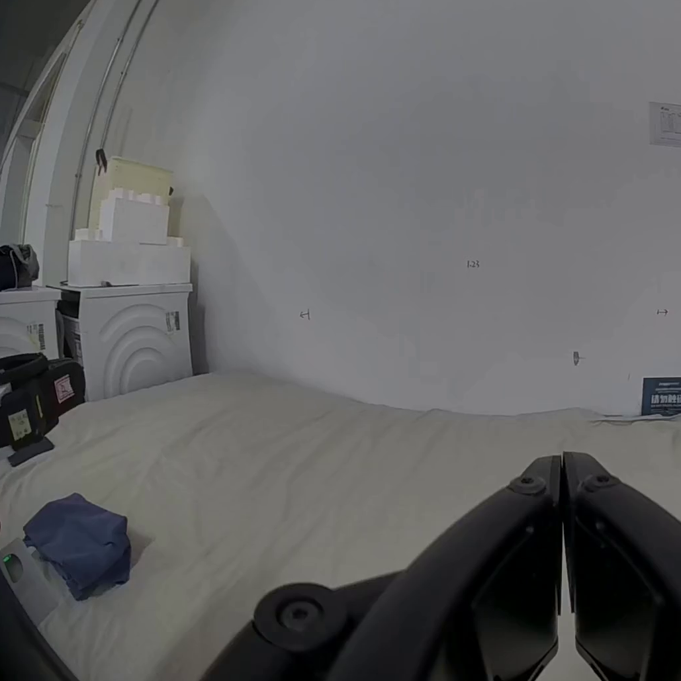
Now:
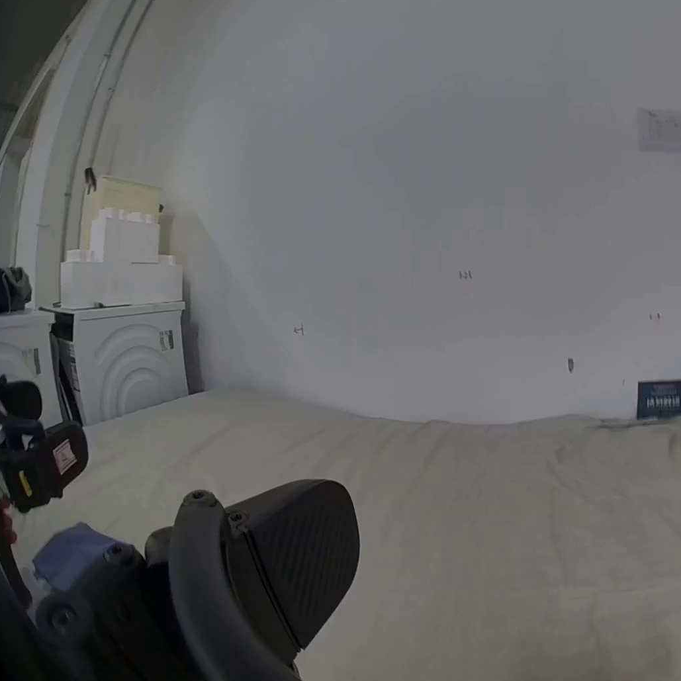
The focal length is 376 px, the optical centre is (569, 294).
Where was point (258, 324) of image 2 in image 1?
[264, 308]
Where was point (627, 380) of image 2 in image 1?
[632, 375]
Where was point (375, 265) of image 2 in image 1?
[383, 252]
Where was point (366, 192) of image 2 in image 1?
[377, 179]
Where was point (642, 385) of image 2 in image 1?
[648, 381]
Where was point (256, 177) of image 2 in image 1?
[267, 162]
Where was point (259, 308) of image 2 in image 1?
[266, 292]
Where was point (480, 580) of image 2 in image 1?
hidden
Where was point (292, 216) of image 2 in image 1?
[302, 201]
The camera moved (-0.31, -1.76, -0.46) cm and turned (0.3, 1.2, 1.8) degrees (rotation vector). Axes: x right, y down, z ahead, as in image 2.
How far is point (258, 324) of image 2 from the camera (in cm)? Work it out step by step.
Same point in image 1: (264, 308)
Lens distortion: too large to triangulate
Estimated depth ≈ 113.2 cm
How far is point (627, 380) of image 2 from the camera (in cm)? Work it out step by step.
Same point in image 1: (632, 375)
Lens distortion: small
Corrected for the turn = (632, 375) rotated by (-0.3, -1.2, -1.8) degrees = (627, 375)
Shift in y = 375 − 380 = -5 px, too small to triangulate
Estimated depth ≈ 121.2 cm
